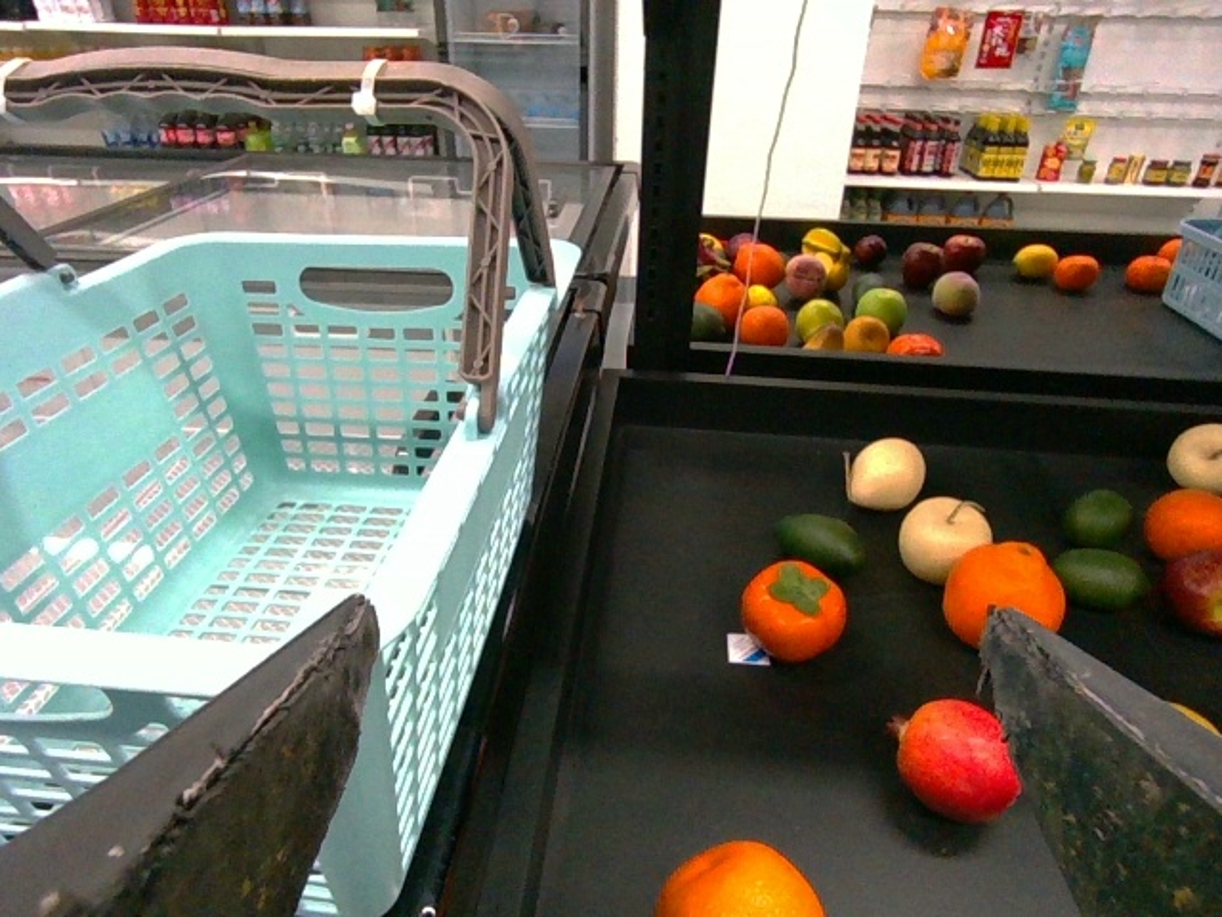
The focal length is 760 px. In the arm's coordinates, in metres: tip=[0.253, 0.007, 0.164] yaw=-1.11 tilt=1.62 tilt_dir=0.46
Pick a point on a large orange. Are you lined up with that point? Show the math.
Large orange: at (739, 877)
Going straight down, the gripper lands: below the image
Offset right in the image ≈ 0.071 m
Offset up in the image ≈ 0.180 m
Image right, in the arm's axes = (cos(yaw), sin(yaw)) = (cos(-1.11), sin(-1.11)) = (0.445, -0.896)
Image up, in the arm's axes = (-sin(yaw), cos(yaw)) = (0.896, 0.445)
Move = offset right * image right + offset up * image up = 0.071 * (0.445, -0.896) + 0.180 * (0.896, 0.445) = (0.193, 0.016) m
Goal = tip + move = (0.253, 0.007) + (0.193, 0.016) = (0.446, 0.023) m
Distance to move = sqrt(0.193^2 + 0.016^2) = 0.194 m
Lined up (within 0.02 m)? 0.194 >= 0.02, so no
